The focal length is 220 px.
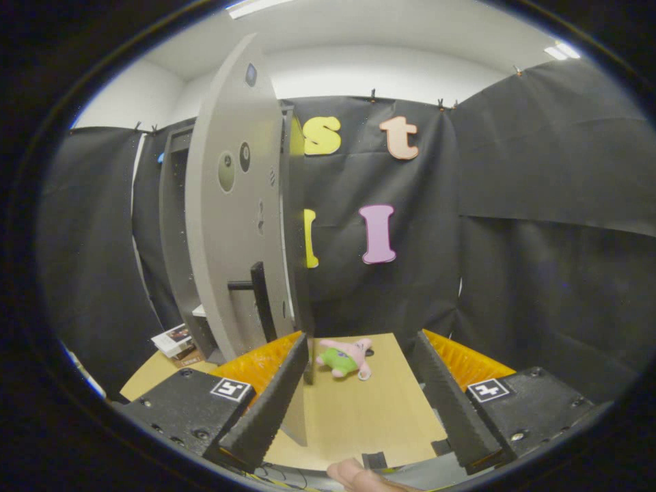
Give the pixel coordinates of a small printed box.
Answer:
[173,340]

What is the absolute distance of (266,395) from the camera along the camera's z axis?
0.235 ft

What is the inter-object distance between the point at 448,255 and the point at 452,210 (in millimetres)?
254

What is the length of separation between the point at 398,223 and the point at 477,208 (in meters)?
0.38

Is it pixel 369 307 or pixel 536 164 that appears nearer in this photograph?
pixel 536 164

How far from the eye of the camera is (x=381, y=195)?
0.98 metres

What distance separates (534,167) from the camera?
1.658 feet

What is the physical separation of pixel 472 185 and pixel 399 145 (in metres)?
0.41

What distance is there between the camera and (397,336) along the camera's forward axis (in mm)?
1057

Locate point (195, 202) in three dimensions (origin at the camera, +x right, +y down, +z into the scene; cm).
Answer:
(-10.7, -4.0, 15.3)

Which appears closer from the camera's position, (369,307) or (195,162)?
(195,162)

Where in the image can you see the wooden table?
[366, 411]

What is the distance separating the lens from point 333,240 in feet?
3.36

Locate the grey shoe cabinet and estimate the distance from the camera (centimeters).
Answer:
(174, 225), 52.9 centimeters

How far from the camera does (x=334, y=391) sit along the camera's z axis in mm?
584

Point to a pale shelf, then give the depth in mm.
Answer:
(199,310), 581 mm

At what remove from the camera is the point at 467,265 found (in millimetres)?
934

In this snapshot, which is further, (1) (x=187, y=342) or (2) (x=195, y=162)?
(1) (x=187, y=342)

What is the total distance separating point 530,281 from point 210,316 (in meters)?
0.98

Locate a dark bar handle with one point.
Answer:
[260,298]

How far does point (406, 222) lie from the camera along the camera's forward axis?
0.98m

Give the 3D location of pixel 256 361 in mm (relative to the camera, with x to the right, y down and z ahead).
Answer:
(-41, 70, 102)
